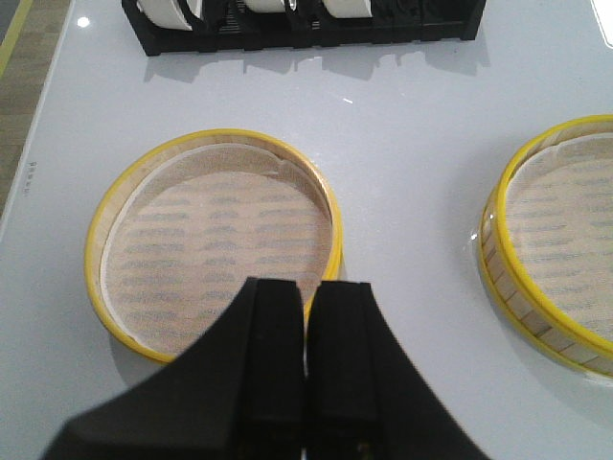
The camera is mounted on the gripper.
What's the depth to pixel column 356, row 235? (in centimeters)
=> 46.1 centimeters.
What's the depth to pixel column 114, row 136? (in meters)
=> 0.540 meters.
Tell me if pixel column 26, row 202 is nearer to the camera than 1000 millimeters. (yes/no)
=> Yes.
